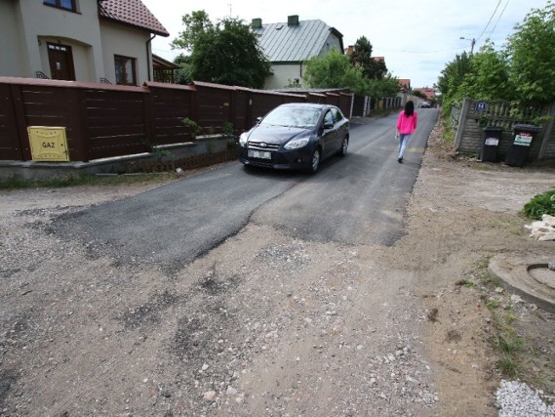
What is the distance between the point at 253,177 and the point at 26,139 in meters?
4.93

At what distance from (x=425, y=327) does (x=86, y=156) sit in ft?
24.0

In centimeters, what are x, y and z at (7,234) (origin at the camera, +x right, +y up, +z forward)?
(-370, -36, 443)

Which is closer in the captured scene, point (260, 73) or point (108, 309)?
point (108, 309)

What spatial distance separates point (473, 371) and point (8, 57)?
15606 mm

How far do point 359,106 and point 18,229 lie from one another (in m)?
29.3

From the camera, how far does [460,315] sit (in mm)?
3190

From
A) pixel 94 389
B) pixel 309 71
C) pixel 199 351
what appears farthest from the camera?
pixel 309 71

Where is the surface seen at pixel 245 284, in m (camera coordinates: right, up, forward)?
(-0.35, -0.81, 3.54)

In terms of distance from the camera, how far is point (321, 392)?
232cm

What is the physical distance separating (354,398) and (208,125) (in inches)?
362

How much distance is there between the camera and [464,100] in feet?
36.9

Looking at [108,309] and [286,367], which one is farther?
[108,309]

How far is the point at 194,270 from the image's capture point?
3754 millimetres

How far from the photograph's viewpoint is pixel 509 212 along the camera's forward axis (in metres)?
6.18

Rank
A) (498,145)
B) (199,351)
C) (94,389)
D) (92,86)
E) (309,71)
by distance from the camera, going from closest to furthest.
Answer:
(94,389), (199,351), (92,86), (498,145), (309,71)

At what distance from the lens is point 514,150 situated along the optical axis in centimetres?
1047

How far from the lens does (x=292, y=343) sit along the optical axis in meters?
2.76

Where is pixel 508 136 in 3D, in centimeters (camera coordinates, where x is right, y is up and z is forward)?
(736, 231, 1094)

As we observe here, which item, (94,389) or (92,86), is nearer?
(94,389)

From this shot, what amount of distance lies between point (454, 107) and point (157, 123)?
15.1 metres

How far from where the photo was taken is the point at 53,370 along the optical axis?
7.69 feet

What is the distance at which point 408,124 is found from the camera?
10.3 metres
